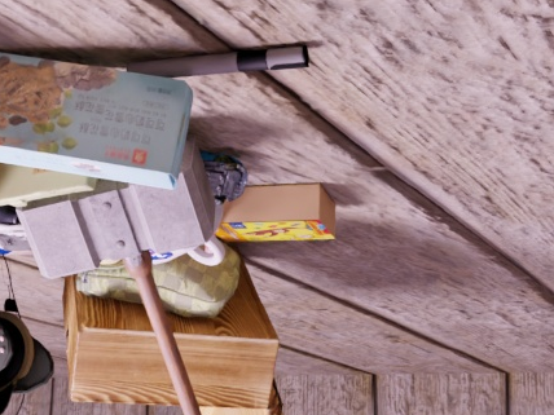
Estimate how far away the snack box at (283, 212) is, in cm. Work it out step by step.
Edges: (223, 213), (335, 211)
True span across the line of sight ~ 12.3 cm
Apparent span = sqrt((335 - 223)**2 + (213 - 211)**2) = 112 px
Focal length ~ 1190 px
Depth = focal length * true span / apparent span = 1190 * 12.3 / 112 = 130.7 cm
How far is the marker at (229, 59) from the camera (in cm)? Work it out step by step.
Edges: (128, 70), (308, 55)
True span across the line of sight ~ 13.5 cm
Apparent span = sqrt((308 - 128)**2 + (70 - 55)**2) = 181 px
Depth = focal length * true span / apparent span = 1190 * 13.5 / 181 = 88.8 cm
